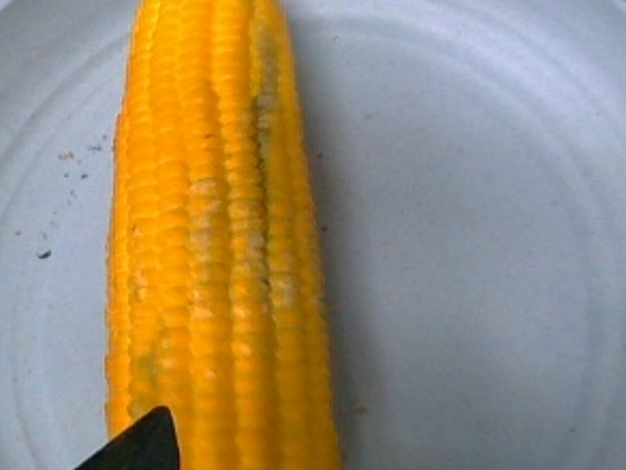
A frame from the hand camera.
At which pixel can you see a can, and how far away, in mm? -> no can in view
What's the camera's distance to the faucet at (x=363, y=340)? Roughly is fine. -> not in the image
